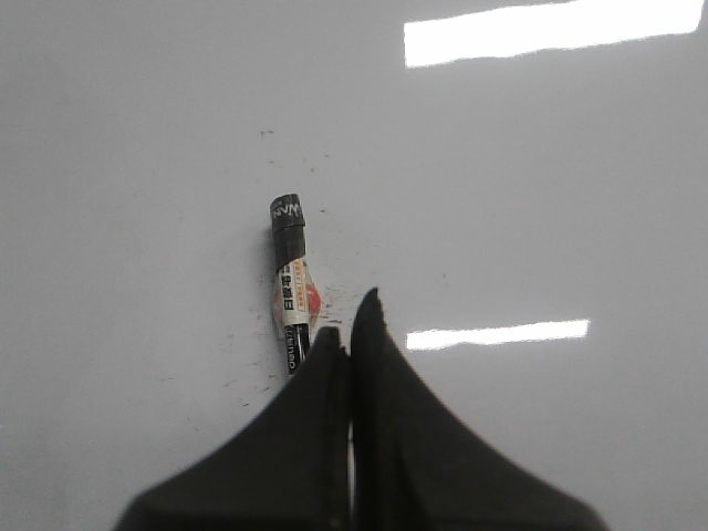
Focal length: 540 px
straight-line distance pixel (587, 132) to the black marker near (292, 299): 8.9in
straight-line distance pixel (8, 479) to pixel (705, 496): 15.9in
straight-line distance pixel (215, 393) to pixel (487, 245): 7.6in
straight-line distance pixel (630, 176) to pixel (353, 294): 7.8in
